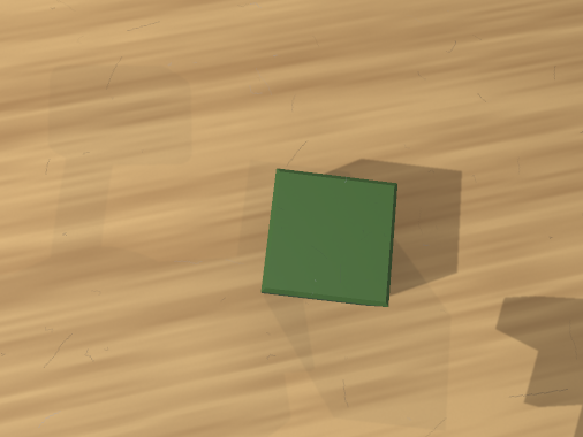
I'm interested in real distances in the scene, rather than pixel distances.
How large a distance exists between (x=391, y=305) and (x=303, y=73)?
0.309 ft

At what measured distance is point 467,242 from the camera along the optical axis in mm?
177

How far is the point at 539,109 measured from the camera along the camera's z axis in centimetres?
18.7

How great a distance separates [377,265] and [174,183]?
0.08m

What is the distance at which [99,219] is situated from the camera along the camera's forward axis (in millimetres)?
170

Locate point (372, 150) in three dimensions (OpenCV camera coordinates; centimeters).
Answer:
(3.1, -2.6, 18.1)

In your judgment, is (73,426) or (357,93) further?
(357,93)

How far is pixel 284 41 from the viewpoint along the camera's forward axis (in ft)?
0.61

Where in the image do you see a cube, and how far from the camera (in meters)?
(331, 238), 0.137 meters

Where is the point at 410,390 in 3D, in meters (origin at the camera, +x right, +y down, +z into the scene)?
(0.041, 0.060, 0.167)

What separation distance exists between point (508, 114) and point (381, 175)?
0.06m

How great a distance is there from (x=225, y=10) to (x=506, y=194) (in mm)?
131

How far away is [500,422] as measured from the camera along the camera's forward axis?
16.7 centimetres

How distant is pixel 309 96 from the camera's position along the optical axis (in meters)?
0.18

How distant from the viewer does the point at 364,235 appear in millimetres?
138

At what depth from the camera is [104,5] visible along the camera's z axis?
0.604 feet
